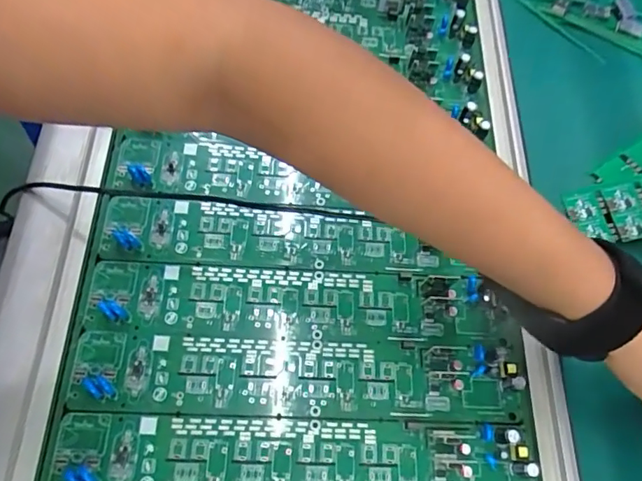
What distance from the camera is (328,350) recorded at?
32.6cm

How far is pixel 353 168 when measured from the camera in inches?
8.66

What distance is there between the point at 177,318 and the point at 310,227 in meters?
0.113

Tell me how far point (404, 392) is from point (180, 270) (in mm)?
172

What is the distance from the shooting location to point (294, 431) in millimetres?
303

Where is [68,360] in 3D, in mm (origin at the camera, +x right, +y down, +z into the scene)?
(-159, 76, 311)

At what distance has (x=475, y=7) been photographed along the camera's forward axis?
47.1 centimetres

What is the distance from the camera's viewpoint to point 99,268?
33.6 cm

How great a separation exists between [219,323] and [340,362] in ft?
0.276

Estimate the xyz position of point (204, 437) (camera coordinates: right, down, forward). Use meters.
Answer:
(-0.070, 0.119, 0.297)

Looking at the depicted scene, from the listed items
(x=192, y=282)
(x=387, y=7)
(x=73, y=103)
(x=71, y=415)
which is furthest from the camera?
(x=387, y=7)

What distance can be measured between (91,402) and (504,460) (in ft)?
0.835

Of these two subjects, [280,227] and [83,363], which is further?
[280,227]

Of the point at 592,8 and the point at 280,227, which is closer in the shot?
the point at 280,227

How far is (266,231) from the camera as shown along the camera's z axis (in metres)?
0.359

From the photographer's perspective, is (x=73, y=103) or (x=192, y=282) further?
(x=192, y=282)

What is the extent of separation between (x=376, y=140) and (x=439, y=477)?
0.212 m

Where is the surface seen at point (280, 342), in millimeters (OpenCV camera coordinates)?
(-27, 68, 326)

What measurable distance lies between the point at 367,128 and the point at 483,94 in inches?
10.88

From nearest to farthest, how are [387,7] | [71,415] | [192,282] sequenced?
1. [71,415]
2. [192,282]
3. [387,7]

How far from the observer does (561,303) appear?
22.9 cm

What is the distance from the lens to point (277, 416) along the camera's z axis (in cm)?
30.6

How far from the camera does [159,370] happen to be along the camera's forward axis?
12.25 inches
